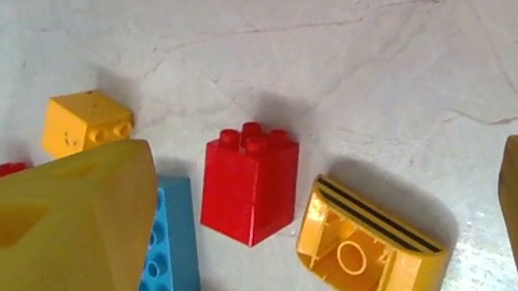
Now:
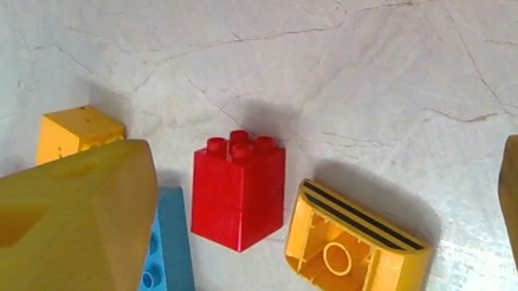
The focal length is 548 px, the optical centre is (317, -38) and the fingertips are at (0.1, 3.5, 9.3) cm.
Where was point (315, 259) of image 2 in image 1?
[329, 257]
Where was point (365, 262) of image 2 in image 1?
[380, 262]
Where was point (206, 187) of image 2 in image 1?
[217, 179]
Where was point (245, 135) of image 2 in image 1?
[257, 127]
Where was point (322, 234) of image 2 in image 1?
[336, 232]
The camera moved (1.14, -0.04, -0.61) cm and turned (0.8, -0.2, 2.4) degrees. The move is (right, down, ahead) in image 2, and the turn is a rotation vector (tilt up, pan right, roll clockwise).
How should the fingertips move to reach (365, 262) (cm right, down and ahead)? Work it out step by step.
In image 1: (380, 262)
Lens distortion: small
Without the rotation = (380, 262) rotated by (-0.8, 0.2, -2.4) degrees = (395, 269)
Shift in x = 395 - 365 = 30 px
Pixels from centre = 395 - 317 = 78 px
Depth = (focal length × move right - pixels from centre × move ahead) / shift = (548 × 1.14 - 78 × (-0.61)) / 30 = (624.72 - (-47.58)) / 30 = 672.3 / 30 = 22.4 cm
Right of the camera = (x - centre x) × depth / focal length = (365 - 317) × 22.4 / 548 = 2.0 cm
Down from the camera = (y - centre y) × depth / focal length = (262 - (-38)) × 22.4 / 548 = 12.3 cm
From the fingertips = (right, down, depth) - fingertips = (2.0, 12.3, 22.4) - (0.1, 3.5, 9.3) = (1.9, 8.8, 13.1) cm
Is that point where the fingertips would close? no
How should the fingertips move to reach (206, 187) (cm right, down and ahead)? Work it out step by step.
In image 1: (217, 179)
Lens distortion: small
Without the rotation = (217, 179) rotated by (-0.8, 0.2, -2.4) degrees = (228, 192)
Shift in x = 228 - 206 = 22 px
Pixels from centre = 228 - 317 = -89 px
Depth = (focal length × move right - pixels from centre × move ahead) / shift = (548 × 1.14 - (-89) × (-0.61)) / 22 = (624.72 - 54.29) / 22 = 570.43 / 22 = 25.9 cm
Right of the camera = (x - centre x) × depth / focal length = (206 - 317) × 25.9 / 548 = -5.2 cm
Down from the camera = (y - centre y) × depth / focal length = (187 - (-38)) × 25.9 / 548 = 10.6 cm
From the fingertips = (right, down, depth) - fingertips = (-5.2, 10.6, 25.9) - (0.1, 3.5, 9.3) = (-5.3, 7.1, 16.6) cm
Is that point where the fingertips would close? no
